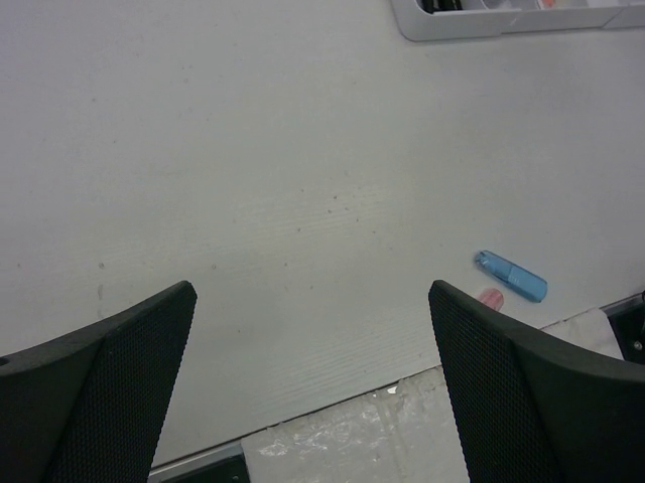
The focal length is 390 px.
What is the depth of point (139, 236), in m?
0.342
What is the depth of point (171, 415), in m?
0.321
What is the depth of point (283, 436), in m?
0.334
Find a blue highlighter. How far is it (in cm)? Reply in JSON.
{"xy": [516, 277], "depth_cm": 40.8}
